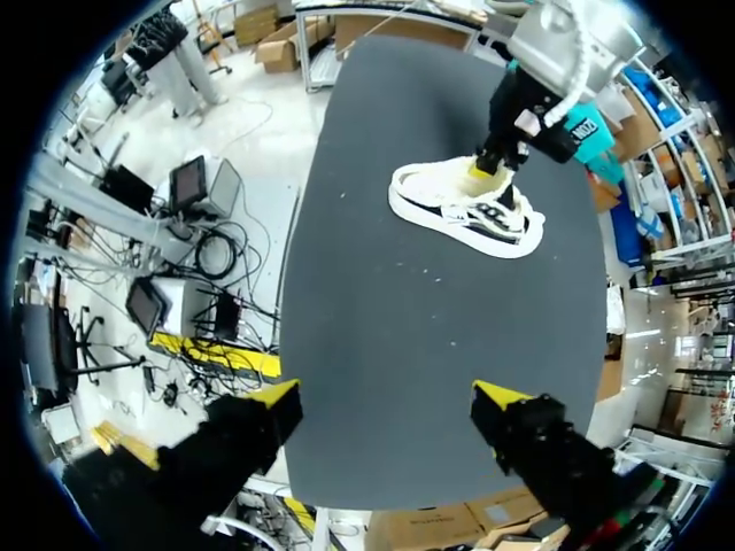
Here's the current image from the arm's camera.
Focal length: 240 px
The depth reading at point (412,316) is 339 millimetres.
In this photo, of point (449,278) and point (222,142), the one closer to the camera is point (449,278).
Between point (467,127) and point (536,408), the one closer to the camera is point (536,408).
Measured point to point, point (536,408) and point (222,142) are 1799 millimetres apart.
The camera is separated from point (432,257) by 350 millimetres.
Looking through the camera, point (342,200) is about 342 millimetres away.
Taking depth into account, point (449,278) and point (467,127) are 330 millimetres apart.
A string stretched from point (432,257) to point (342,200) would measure 160 millimetres.
